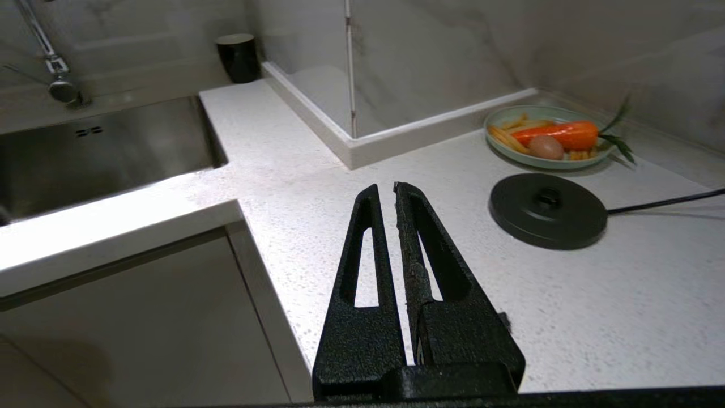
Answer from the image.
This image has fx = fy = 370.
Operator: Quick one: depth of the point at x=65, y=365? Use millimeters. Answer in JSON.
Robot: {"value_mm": 554}
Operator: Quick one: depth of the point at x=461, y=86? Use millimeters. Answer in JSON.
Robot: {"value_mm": 595}
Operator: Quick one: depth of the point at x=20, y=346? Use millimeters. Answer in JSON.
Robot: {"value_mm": 504}
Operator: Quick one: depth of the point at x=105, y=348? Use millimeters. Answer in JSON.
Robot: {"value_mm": 570}
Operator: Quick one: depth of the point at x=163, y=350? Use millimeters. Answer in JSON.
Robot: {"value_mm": 628}
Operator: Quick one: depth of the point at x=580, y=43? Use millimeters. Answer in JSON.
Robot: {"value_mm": 600}
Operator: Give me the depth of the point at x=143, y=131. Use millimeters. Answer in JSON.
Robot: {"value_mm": 852}
